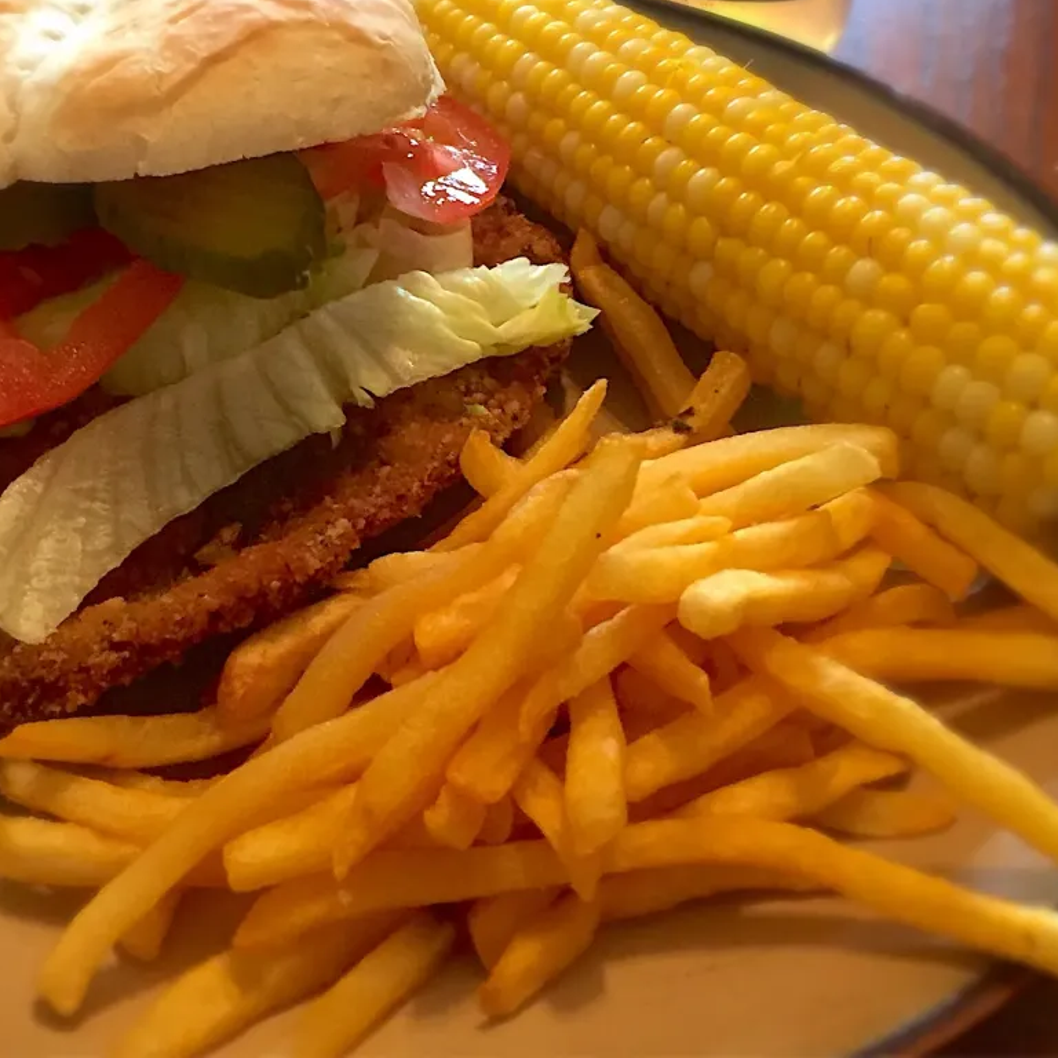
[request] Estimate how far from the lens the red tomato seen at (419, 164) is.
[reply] It's 321mm away.
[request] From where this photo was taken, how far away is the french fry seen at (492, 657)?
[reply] 250mm from the camera.
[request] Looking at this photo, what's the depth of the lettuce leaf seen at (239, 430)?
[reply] I'd estimate 295mm.
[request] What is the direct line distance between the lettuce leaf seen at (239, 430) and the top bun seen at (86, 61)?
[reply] About 60mm.
